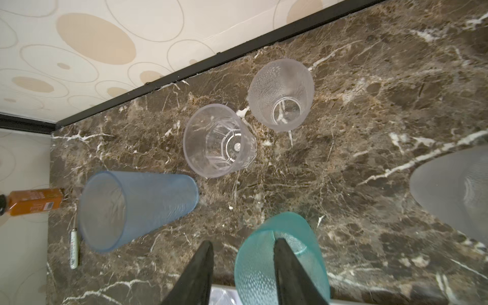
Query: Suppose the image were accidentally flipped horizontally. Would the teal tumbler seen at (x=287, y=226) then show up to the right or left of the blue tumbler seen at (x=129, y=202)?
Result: Left
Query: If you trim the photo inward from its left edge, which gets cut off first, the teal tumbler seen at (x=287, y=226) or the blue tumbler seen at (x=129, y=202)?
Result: The blue tumbler
